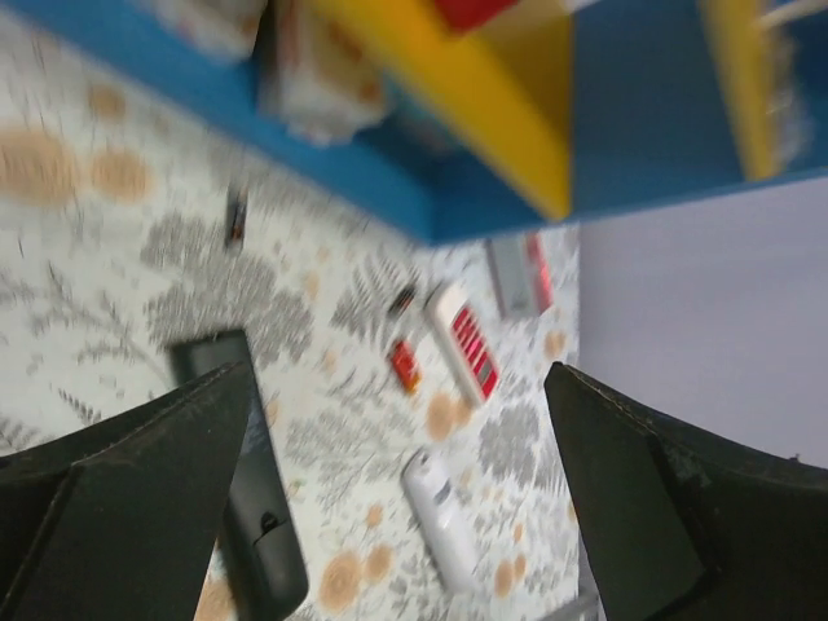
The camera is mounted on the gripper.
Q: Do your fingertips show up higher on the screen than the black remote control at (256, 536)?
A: yes
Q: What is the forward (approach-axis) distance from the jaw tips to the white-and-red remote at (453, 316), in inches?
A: 9.0
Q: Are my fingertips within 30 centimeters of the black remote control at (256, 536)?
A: yes
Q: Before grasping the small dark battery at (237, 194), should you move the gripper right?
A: no
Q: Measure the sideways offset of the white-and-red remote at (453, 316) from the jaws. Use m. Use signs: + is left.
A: -0.047
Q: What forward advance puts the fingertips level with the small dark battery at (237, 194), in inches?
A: 7.3
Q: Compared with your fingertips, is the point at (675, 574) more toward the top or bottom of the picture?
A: bottom
